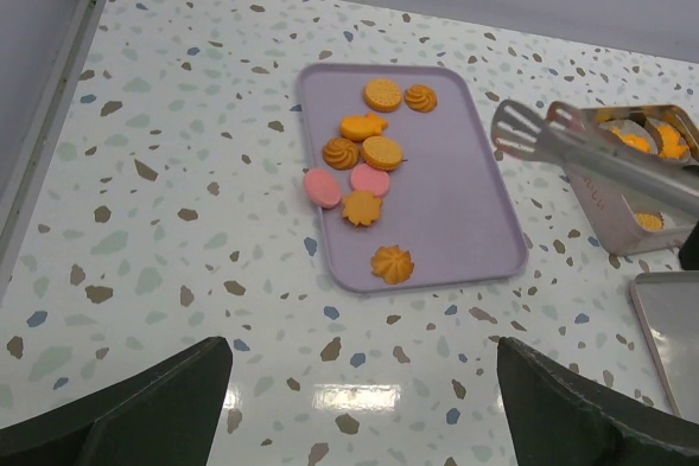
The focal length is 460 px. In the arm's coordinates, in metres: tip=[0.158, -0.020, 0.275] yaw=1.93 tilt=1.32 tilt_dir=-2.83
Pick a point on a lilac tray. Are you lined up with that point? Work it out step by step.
Lilac tray: pixel (446, 206)
Going straight down, the gripper lands at: (310, 444)
Error right in the picture ≈ 0.133 m
Error up in the picture ≈ 0.255 m
Picture right, in the arm's axes = (cos(yaw), sin(yaw)) = (cos(1.93), sin(1.93)) = (-0.352, 0.936)
Picture up, in the arm's axes = (-sin(yaw), cos(yaw)) = (-0.936, -0.352)
Move = error right × picture right + error up × picture up = 0.133 × (-0.352, 0.936) + 0.255 × (-0.936, -0.352) = (-0.285, 0.035) m
Target = tip + move = (0.158, -0.020) + (-0.285, 0.035) = (-0.127, 0.015) m
Length of the move = √((-0.285)² + 0.035²) = 0.287 m
Lined up (within 0.02 m)? 0.287 ≥ 0.02, so no
